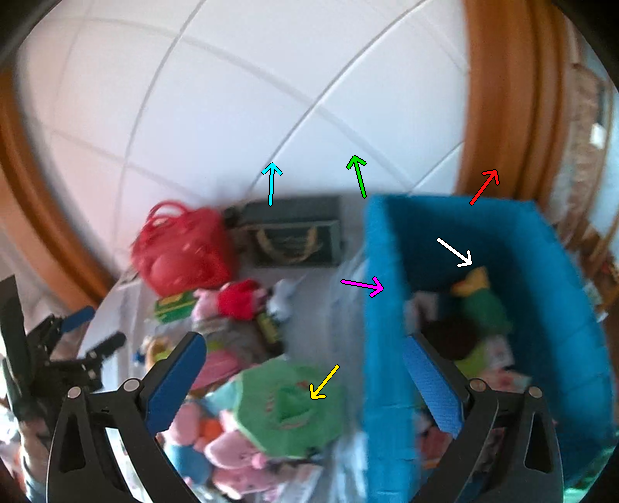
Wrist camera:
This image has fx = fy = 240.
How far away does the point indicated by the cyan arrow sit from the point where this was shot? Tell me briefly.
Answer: About 62.6 centimetres from the camera.
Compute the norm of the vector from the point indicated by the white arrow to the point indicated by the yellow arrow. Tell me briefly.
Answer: ~48.5 centimetres
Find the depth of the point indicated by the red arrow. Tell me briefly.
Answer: It's about 53.5 centimetres away.
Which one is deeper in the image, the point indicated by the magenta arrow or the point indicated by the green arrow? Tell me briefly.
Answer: The point indicated by the green arrow, I'd say.
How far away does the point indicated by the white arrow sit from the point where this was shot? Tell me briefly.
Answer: Approximately 49.7 centimetres.
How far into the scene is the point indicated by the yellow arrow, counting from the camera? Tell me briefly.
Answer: Estimated at 40.2 centimetres.
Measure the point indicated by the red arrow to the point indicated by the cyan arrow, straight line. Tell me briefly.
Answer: Roughly 69.9 centimetres.
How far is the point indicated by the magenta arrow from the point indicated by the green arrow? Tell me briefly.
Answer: Somewhere around 45.8 centimetres.
